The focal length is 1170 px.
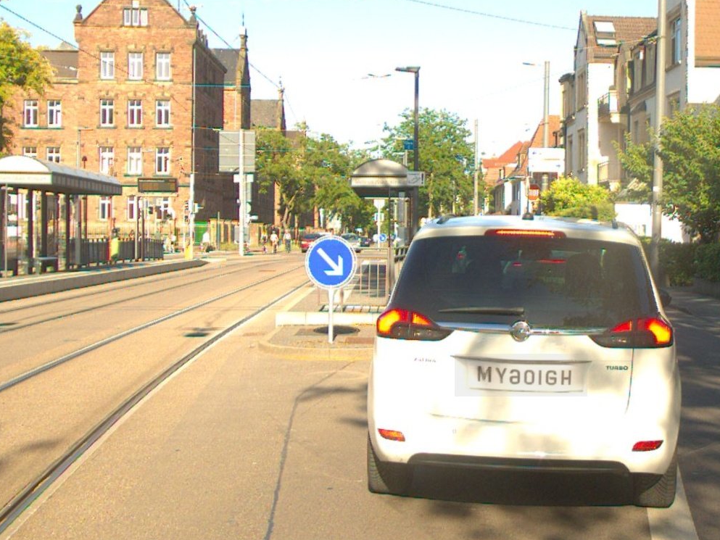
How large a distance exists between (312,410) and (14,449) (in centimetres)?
264

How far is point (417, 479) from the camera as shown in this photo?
6.34 metres

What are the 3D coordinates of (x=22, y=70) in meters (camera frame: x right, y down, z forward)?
(-16.35, -9.26, 58.54)

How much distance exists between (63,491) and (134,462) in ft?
2.98

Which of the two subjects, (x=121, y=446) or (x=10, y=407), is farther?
(x=10, y=407)

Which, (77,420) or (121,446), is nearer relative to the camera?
(121,446)

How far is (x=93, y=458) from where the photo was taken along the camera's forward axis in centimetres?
829

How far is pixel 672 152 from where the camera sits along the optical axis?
33700 millimetres

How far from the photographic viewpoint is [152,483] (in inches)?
291

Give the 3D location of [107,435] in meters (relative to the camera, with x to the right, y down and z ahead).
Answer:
(-1.90, 1.20, 9.16)

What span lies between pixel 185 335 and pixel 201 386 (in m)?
6.15

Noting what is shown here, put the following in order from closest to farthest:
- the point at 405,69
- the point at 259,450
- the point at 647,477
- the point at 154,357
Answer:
1. the point at 647,477
2. the point at 259,450
3. the point at 154,357
4. the point at 405,69

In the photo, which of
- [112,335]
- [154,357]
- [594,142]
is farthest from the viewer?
[594,142]

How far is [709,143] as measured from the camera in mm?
32533

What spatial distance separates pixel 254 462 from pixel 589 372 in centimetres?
273

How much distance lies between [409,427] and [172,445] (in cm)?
292

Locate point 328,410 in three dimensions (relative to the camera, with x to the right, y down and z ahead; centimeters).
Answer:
(-27, 117, 1035)

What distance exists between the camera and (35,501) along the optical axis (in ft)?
23.5

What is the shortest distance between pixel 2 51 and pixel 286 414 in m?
50.4

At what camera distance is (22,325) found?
20.4m

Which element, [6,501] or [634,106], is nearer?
[6,501]

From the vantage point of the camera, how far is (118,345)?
16.4 meters

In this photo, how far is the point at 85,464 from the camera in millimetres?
8012
